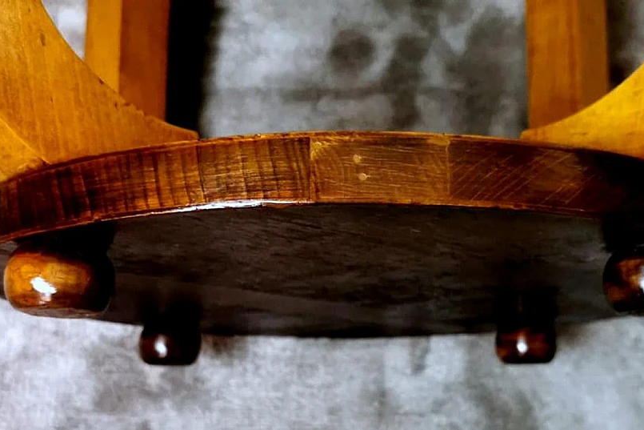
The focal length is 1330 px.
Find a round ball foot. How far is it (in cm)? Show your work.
Pixel: (58, 282)
Opposite edges: (3, 276), (113, 287)
Span in pixels = √((113 - 3)² + (287 - 276)²) = 111 px
Actual span ≈ 5.7 cm
Distance = focal length · actual span / span in pixels = 1330 · 5.7 / 111 = 68.3 cm
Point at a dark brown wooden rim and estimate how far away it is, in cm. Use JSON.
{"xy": [354, 181], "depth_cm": 61.9}
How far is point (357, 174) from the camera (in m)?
0.62
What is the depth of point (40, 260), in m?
0.68
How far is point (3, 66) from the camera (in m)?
0.69
